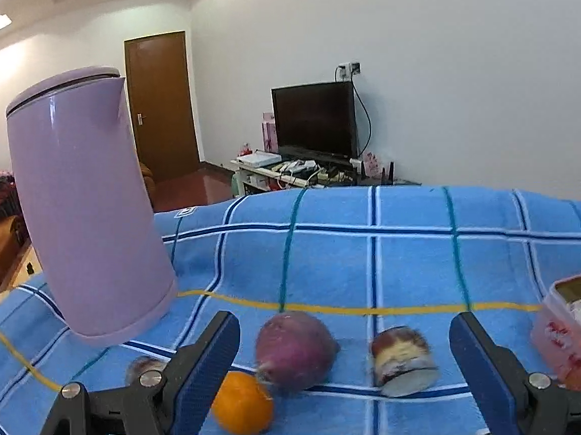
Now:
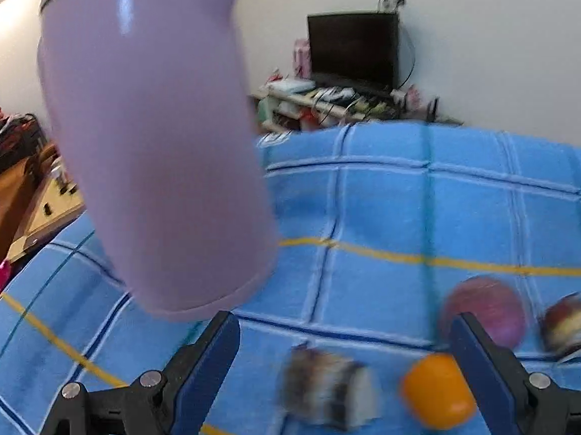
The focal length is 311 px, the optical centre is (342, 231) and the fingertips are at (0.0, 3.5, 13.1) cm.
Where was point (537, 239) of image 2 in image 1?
[395, 281]
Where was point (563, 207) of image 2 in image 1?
[431, 247]
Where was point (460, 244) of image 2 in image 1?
[313, 290]
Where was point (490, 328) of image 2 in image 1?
[271, 353]
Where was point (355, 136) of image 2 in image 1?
[240, 206]
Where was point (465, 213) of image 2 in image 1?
[322, 262]
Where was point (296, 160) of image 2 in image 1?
[197, 228]
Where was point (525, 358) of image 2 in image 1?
[346, 389]
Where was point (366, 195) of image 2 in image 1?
[239, 254]
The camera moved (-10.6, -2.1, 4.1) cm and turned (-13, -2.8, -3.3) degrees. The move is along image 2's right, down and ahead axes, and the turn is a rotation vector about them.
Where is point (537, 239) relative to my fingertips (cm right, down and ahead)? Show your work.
In image 1: (395, 281)
Lens distortion: too large to triangulate
Depth by eye ≈ 22.1 cm
Right of the camera ≈ 16.2 cm
Down from the camera ≈ 0.7 cm
From the fingertips = (right, down, depth) − fingertips = (16.2, 0.7, 22.1) − (0.0, 3.5, 13.1) = (16.2, -2.8, 9.0) cm
Between the fingers? no
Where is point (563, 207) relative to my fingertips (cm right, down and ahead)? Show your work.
In image 1: (431, 247)
Lens distortion: too large to triangulate
Depth by eye ≈ 23.0 cm
Right of the camera ≈ 20.1 cm
Down from the camera ≈ -2.2 cm
From the fingertips = (right, down, depth) − fingertips = (20.1, -2.2, 23.0) − (0.0, 3.5, 13.1) = (20.1, -5.7, 9.9) cm
Between the fingers? no
